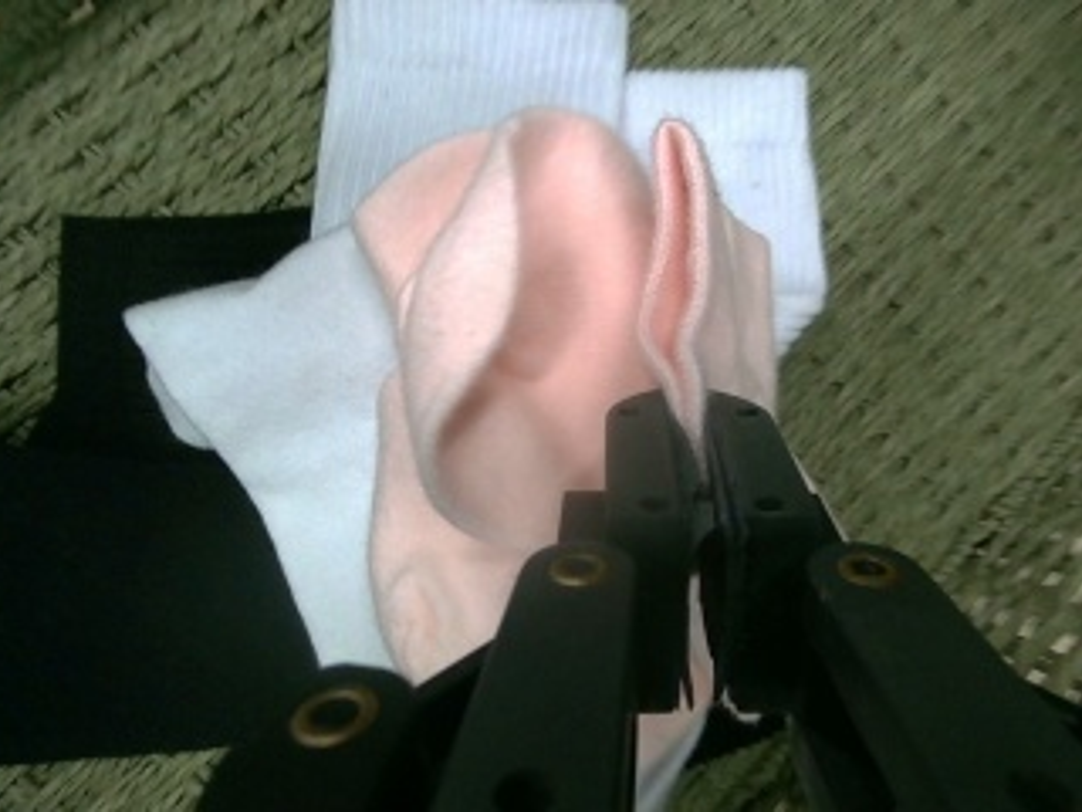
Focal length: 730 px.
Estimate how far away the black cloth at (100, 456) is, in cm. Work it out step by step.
True size ~ 11.7 cm
Endpoints: (95, 222), (107, 753)
Size in pixels = sqrt((107 - 95)**2 + (753 - 222)**2) = 531 px
Depth = focal length * true size / size in pixels = 730 * 11.7 / 531 = 16.1 cm
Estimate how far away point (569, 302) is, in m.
0.118
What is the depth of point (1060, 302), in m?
0.206
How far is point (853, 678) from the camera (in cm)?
6.2
